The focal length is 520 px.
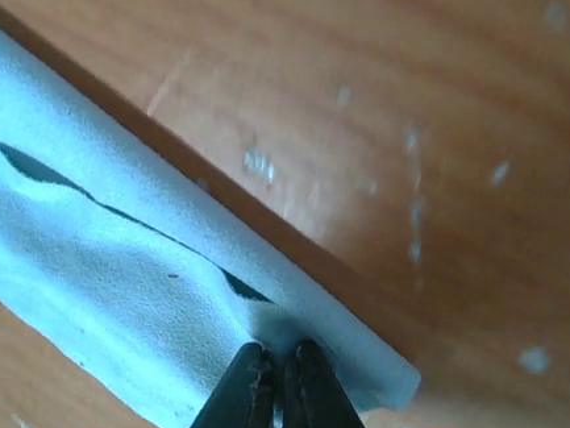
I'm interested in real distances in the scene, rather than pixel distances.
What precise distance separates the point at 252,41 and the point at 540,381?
69 millimetres

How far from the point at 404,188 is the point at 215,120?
32mm

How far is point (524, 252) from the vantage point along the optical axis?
7.4 cm

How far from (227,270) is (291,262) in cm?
1.2

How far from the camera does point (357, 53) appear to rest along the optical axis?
70mm

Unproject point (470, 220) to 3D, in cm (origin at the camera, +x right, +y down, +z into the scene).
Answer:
(2.7, 0.1, 7.5)

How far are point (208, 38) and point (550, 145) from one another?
0.050 meters

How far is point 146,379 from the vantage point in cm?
11.5

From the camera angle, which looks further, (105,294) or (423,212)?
(105,294)

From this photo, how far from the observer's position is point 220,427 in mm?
64

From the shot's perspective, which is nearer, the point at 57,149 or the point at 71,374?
the point at 57,149

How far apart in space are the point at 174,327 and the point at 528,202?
2.72 inches

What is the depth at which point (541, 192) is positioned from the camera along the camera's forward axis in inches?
2.74

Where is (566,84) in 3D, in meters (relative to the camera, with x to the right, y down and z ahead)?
(0.035, -0.016, 0.063)

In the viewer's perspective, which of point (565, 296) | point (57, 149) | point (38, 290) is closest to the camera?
point (565, 296)

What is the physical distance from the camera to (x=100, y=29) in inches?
3.28

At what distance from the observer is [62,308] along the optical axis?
0.116m

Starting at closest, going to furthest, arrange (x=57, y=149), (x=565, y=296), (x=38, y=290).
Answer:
1. (x=565, y=296)
2. (x=57, y=149)
3. (x=38, y=290)

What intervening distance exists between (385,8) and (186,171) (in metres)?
0.043

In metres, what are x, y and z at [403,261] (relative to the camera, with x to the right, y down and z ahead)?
(0.018, 0.007, 0.082)

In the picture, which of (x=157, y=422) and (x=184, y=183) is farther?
(x=157, y=422)

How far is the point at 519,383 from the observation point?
84 millimetres

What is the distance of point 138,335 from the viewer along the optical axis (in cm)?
10.8
